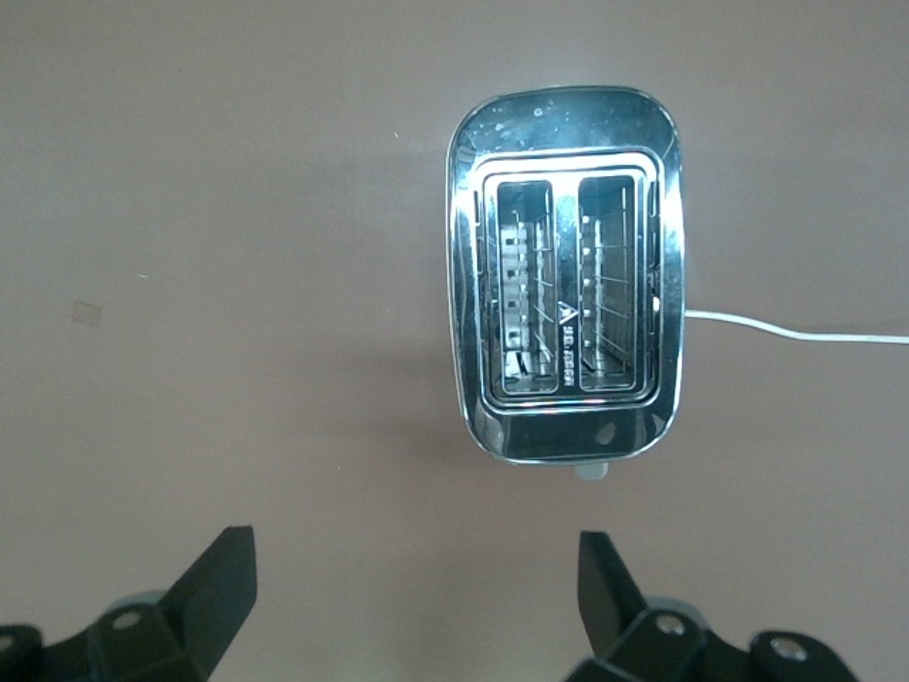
Which gripper-frame move puts the fingers right at the toaster located at (565, 333)? Spell it out. Eighty-four millimetres to the right / forty-three millimetres up / two hundred four millimetres forward.
